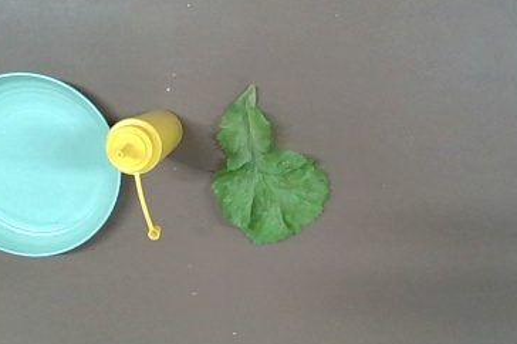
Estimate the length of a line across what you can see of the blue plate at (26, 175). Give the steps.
Actual size ~ 19.9 cm
Edges: (4, 74), (47, 255)
Size in the image = sqrt((47 - 4)**2 + (255 - 74)**2) = 186 px
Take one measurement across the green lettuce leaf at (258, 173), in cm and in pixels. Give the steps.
Actual size ~ 14.1 cm
Edges: (221, 128), (302, 227)
Size in the image = sqrt((302 - 221)**2 + (227 - 128)**2) = 128 px
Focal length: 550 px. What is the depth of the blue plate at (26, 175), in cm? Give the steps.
Distance from the camera = focal length * actual size / size in the image = 550 * 19.9 / 186 = 58.8 cm
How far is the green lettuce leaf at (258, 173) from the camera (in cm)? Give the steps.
Distance from the camera = focal length * actual size / size in the image = 550 * 14.1 / 128 = 60.6 cm
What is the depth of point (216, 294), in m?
0.636
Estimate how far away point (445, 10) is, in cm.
57.4
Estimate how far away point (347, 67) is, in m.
0.586
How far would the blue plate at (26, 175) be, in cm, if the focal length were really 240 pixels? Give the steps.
Distance from the camera = focal length * actual size / size in the image = 240 * 19.9 / 186 = 25.7 cm
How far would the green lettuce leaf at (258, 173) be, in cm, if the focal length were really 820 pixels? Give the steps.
Distance from the camera = focal length * actual size / size in the image = 820 * 14.1 / 128 = 90.3 cm
